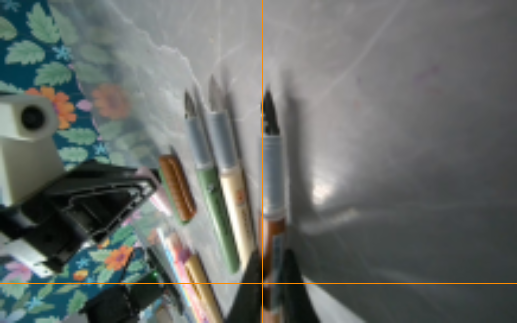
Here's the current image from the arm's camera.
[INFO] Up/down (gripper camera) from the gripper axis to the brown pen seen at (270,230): up
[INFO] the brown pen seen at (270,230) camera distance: 7.3 cm
